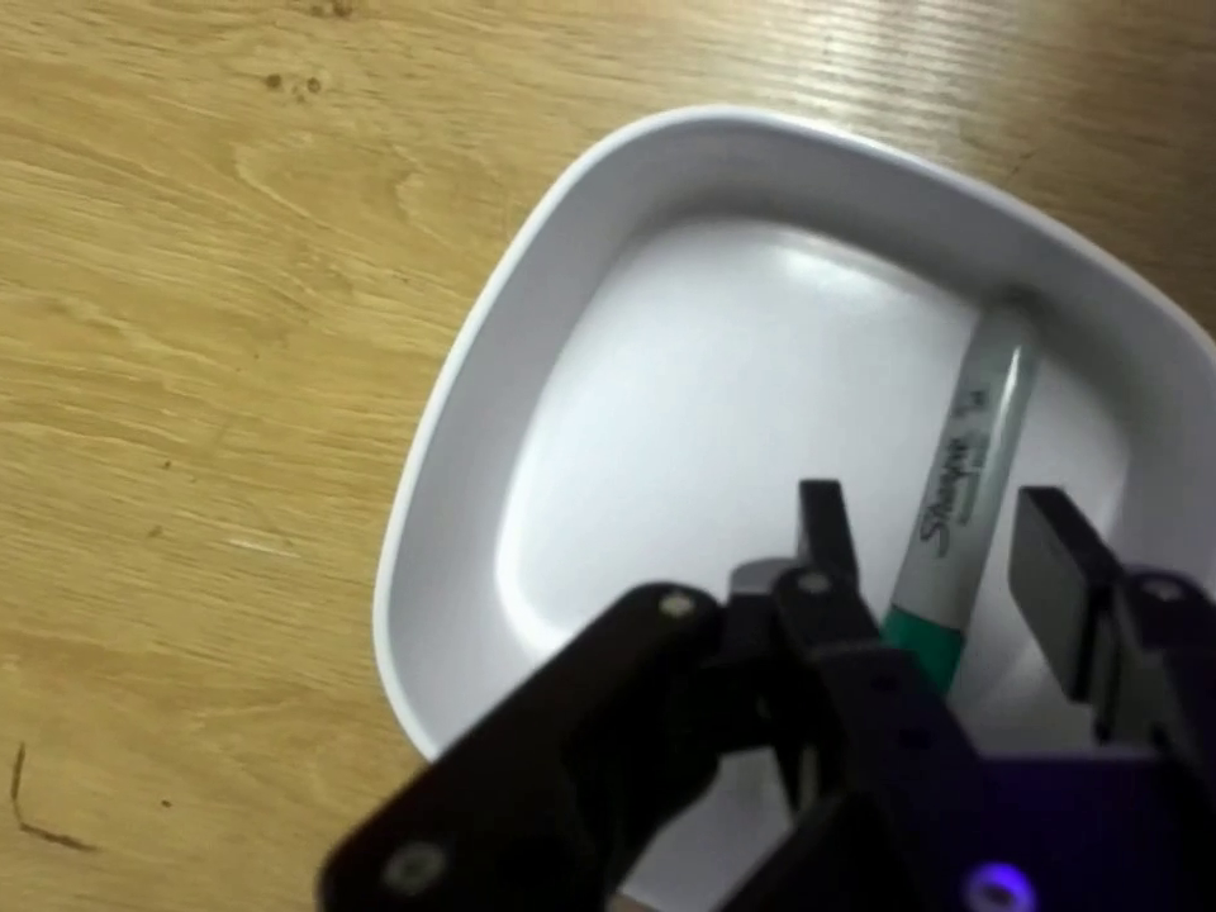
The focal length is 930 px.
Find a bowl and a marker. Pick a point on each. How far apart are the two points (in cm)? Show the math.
Bowl: at (687, 394), depth ~ 26.1 cm
Marker: at (960, 487), depth ~ 24.7 cm
Gap across the image ~ 7.8 cm
Depth gap = 26.1 - 24.7 = 1.4 cm
Straight-line distance = sqrt(gap across the image**2 + depth gap**2) = sqrt(7.8**2 + 1.4**2) = 7.9 cm
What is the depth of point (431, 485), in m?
0.221
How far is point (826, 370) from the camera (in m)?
0.257
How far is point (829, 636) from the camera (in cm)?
11.3
